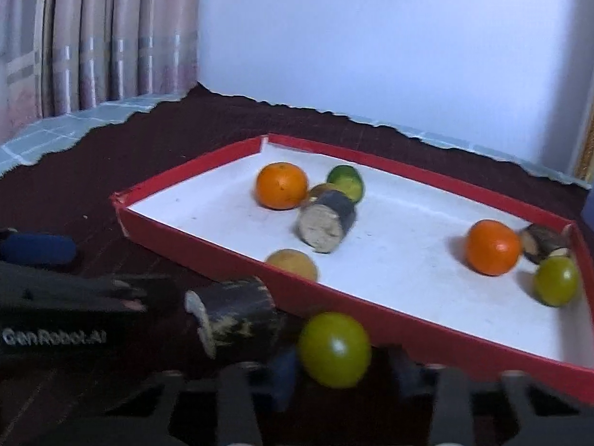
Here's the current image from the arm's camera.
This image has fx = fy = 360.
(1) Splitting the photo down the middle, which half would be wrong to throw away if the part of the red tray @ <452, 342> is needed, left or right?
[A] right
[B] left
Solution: [A]
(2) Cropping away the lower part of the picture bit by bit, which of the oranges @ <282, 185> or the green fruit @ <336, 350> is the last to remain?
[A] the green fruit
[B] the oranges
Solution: [B]
